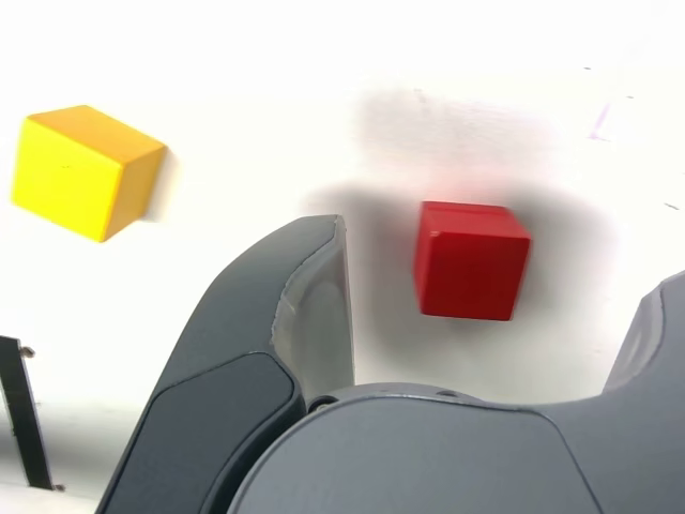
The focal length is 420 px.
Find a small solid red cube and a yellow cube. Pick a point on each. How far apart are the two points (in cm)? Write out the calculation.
Small solid red cube: pixel (472, 246), depth ≈ 16.8 cm
Yellow cube: pixel (87, 166), depth ≈ 16.3 cm
Gap across the image ≈ 15.6 cm
Depth gap = 16.8 − 16.3 = 0.5 cm
Distance = √(gap across the image² + depth gap²) = √(15.6² + 0.5²) = 15.6 cm
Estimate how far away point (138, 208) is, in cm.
20.1
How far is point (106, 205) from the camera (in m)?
0.17
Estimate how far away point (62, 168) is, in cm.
16.4
